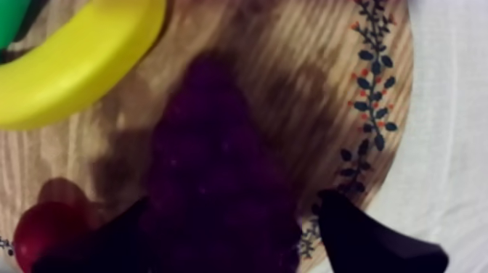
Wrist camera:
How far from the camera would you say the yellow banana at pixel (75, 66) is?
8.4 centimeters
